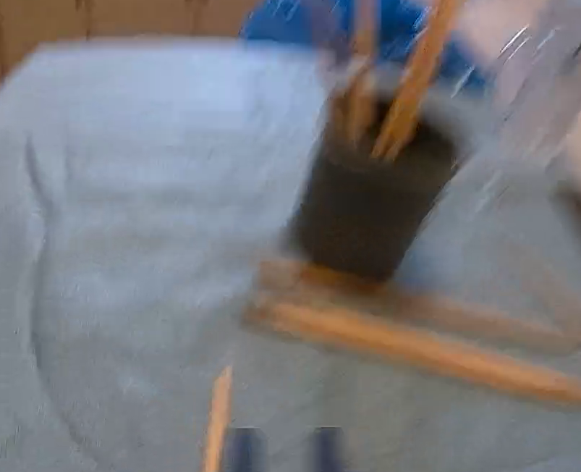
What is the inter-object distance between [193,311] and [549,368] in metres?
0.233

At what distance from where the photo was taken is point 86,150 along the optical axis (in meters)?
0.327

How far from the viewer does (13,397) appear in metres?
0.177

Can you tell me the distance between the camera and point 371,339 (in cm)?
24.1

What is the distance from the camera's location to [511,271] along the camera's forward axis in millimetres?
316

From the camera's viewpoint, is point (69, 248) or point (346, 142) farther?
point (69, 248)

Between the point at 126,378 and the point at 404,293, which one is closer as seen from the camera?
the point at 126,378

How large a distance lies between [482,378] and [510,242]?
0.151 meters

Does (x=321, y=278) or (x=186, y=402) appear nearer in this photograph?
(x=186, y=402)

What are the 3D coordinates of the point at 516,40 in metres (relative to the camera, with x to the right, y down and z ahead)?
(0.264, -0.247, 0.449)

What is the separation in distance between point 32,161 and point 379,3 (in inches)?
27.41

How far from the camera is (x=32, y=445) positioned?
0.163 metres

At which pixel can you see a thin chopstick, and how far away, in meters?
(217, 424), 0.191 meters

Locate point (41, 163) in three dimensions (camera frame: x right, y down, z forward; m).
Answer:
(-0.192, -0.065, 0.309)

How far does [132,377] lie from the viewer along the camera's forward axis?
20.0 centimetres

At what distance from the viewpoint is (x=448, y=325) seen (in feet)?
0.865

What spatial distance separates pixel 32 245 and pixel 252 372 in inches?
6.39

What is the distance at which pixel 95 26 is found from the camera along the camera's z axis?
1.294 m
